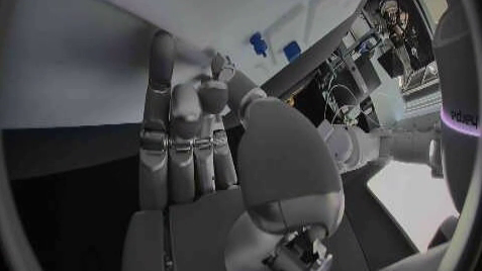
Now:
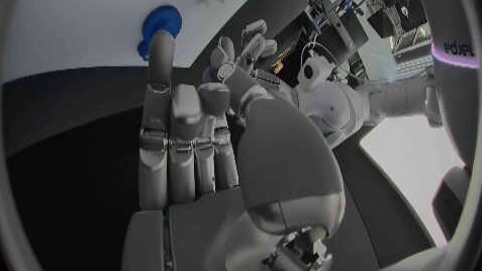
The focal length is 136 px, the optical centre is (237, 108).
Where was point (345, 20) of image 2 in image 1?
[359, 64]
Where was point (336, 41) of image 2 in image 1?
[351, 85]
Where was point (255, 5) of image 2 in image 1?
[294, 63]
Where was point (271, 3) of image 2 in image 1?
[306, 60]
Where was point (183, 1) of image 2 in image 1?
[246, 66]
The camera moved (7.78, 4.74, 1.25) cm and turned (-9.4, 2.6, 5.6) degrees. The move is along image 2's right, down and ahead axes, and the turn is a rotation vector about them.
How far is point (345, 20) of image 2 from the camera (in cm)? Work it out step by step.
Same point in image 1: (359, 64)
Lens distortion: too large to triangulate
Estimated depth: about 88.5 cm
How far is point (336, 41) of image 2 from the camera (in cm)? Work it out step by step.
Same point in image 1: (351, 85)
Lens distortion: too large to triangulate
Estimated depth: about 97.0 cm
